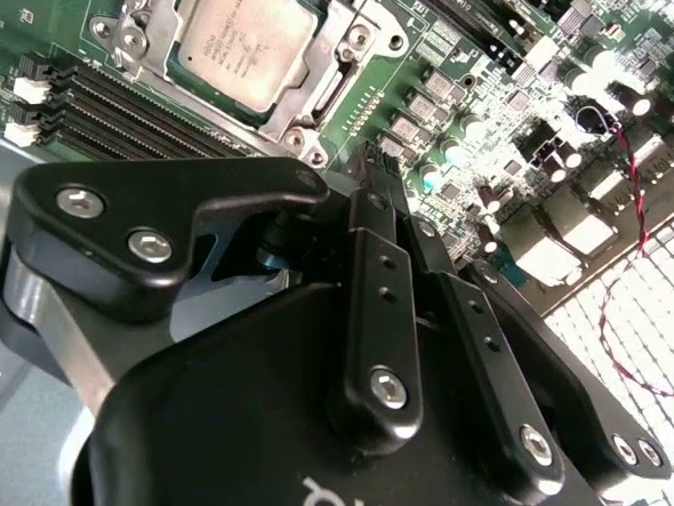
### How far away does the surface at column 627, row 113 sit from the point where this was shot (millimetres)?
184 millimetres

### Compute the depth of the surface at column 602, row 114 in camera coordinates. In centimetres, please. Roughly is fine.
17 centimetres

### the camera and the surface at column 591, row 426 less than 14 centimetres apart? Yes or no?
yes

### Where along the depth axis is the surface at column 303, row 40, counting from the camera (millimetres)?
165 millimetres

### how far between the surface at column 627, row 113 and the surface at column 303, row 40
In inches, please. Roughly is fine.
5 inches

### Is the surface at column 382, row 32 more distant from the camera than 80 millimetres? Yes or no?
yes

